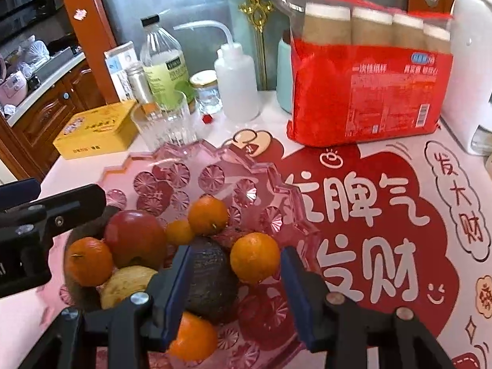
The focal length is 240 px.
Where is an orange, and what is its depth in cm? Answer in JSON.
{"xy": [254, 256], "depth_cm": 18.0}
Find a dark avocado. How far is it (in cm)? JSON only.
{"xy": [214, 281], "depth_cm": 18.2}
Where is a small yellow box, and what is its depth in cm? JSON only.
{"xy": [106, 129], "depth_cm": 36.9}
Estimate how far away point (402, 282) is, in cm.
19.7
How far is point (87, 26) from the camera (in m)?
0.356
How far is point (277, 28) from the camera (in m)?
0.377
